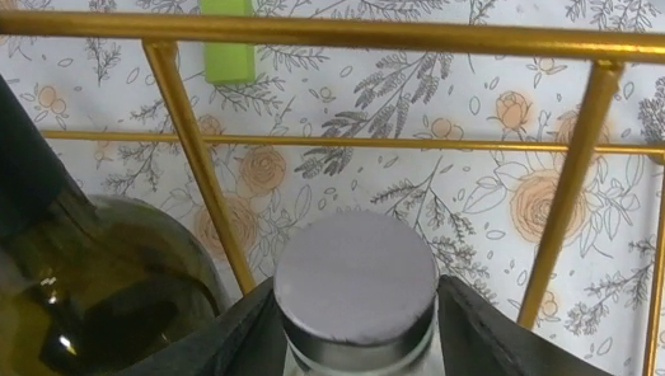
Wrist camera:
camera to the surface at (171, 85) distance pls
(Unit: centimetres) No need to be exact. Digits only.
12
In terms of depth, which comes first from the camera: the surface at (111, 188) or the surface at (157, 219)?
surface at (157, 219)
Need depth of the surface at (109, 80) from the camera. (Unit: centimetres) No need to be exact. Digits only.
34
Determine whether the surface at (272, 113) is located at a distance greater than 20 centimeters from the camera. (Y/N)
Y.
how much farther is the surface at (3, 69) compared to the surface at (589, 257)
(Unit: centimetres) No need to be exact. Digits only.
7
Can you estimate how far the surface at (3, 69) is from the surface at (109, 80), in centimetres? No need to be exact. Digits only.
7
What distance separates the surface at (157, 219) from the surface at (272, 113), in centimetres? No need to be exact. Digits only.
17
